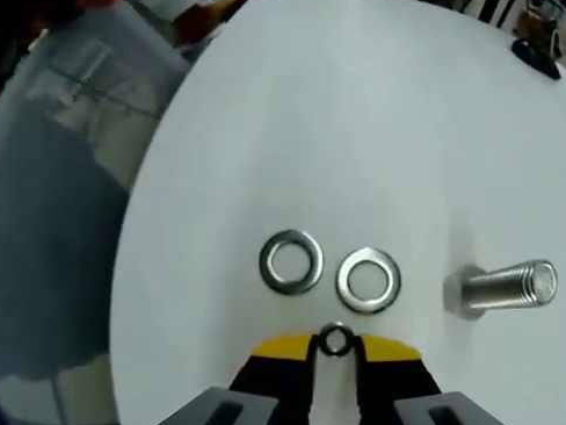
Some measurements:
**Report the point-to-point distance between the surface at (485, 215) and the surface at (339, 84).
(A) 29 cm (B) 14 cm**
(B) 14 cm

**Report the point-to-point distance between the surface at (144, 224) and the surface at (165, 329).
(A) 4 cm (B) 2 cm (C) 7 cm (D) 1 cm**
(C) 7 cm

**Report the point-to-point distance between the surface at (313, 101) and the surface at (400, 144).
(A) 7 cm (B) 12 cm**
(A) 7 cm

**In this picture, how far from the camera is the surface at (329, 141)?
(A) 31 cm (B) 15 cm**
(B) 15 cm

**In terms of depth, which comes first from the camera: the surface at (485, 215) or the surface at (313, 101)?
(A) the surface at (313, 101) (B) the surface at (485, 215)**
(B) the surface at (485, 215)

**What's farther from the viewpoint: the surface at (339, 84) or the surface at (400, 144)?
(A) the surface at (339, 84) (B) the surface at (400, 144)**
(A) the surface at (339, 84)

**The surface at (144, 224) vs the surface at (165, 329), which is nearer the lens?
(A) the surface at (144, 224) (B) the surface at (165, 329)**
(B) the surface at (165, 329)

